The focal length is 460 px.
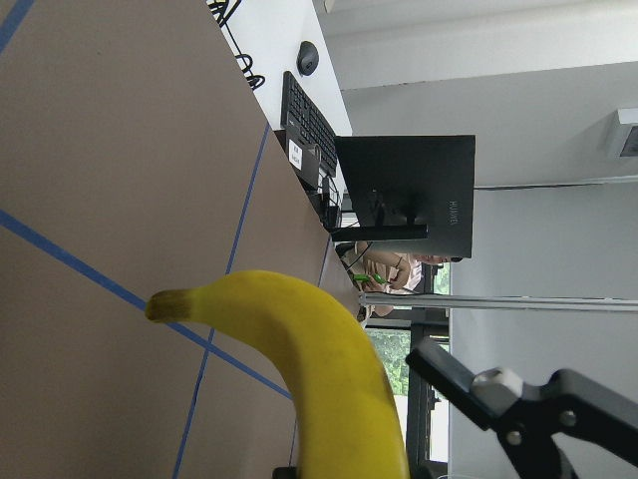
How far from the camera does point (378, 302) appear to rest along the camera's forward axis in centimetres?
142.8

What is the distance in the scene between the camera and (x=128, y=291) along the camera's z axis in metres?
0.474

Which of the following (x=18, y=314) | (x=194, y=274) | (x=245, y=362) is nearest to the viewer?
(x=18, y=314)

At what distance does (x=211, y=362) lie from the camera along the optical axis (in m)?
0.632

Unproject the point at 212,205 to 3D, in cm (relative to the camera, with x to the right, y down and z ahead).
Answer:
(-14.5, -5.0, 63.2)

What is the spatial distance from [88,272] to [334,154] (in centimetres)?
116.0

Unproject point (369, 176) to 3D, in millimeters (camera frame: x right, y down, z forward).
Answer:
(126, -164, 1161)

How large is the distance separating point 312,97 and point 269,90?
0.322 metres

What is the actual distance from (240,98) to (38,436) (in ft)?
1.686

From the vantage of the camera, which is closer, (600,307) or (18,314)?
(18,314)

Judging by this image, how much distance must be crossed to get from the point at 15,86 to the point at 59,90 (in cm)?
4.1

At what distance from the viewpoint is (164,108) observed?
531 millimetres

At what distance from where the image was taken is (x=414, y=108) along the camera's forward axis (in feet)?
8.025

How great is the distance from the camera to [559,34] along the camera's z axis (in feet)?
7.076

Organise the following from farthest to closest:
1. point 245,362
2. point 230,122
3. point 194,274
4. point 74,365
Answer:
point 245,362 → point 230,122 → point 194,274 → point 74,365

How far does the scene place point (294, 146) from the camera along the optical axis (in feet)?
3.396

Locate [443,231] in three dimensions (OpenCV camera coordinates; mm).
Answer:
(349, -29, 1299)

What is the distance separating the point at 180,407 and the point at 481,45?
2.256 m

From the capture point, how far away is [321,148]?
4.538 feet

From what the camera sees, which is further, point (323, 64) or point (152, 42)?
point (323, 64)

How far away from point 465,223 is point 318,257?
0.442 m

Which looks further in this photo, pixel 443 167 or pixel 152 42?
pixel 443 167

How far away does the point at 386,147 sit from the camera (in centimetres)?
106.7
